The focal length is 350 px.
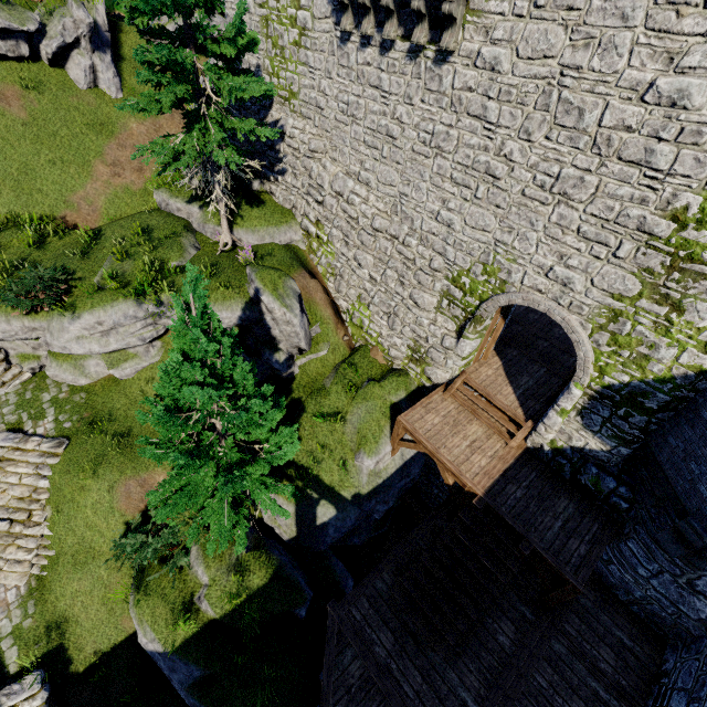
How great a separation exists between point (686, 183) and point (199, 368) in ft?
30.3

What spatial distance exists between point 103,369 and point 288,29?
1317 centimetres

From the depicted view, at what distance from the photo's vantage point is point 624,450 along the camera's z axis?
903 centimetres

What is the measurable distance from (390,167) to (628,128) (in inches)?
240

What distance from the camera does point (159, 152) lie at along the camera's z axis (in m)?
10.3

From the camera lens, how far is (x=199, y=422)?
24.8 ft

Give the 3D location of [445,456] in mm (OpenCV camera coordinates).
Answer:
(2707, 3031, 10375)

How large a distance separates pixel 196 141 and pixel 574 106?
32.7ft

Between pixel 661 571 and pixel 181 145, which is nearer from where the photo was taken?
pixel 661 571

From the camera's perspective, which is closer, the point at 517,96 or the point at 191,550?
the point at 517,96

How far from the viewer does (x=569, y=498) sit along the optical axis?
980 centimetres

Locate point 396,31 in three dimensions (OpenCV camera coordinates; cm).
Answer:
(106, -800, 878)

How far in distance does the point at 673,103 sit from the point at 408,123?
5.85m

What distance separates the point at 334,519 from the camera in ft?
38.5

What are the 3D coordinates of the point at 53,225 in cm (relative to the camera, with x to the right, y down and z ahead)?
(-1203, -512, 1418)

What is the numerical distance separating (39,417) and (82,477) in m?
3.34

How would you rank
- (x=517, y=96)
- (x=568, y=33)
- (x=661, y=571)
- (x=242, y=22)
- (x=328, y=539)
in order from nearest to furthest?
1. (x=568, y=33)
2. (x=517, y=96)
3. (x=661, y=571)
4. (x=242, y=22)
5. (x=328, y=539)

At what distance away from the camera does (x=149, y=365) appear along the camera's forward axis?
1246 cm

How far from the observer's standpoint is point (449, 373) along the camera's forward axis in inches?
484

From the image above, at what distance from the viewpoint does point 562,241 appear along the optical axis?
26.1 feet

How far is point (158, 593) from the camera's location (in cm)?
970

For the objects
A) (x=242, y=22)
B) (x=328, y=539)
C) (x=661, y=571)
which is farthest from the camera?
(x=328, y=539)

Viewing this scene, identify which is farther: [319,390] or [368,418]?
[319,390]
